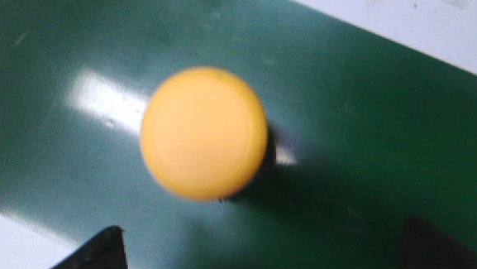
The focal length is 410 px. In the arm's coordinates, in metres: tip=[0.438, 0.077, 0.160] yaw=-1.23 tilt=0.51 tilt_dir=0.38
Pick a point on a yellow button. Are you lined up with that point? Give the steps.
Yellow button: at (205, 135)
Spot straight below the gripper: (273, 235)
Error right in the picture ≈ -0.017 m
Error up in the picture ≈ 0.034 m
Picture right, in the arm's axes = (cos(yaw), sin(yaw)) = (cos(-1.23), sin(-1.23)) = (0.334, -0.942)
Picture up, in the arm's axes = (-sin(yaw), cos(yaw)) = (0.942, 0.334)
Move = error right × picture right + error up × picture up = -0.017 × (0.334, -0.942) + 0.034 × (0.942, 0.334) = (0.026, 0.027) m
Target = tip + move = (0.438, 0.077) + (0.026, 0.027) = (0.464, 0.104) m
Distance to move = √(0.026² + 0.027²) = 0.037 m
Lined up (within 0.02 m)? 0.037 ≥ 0.02, so no
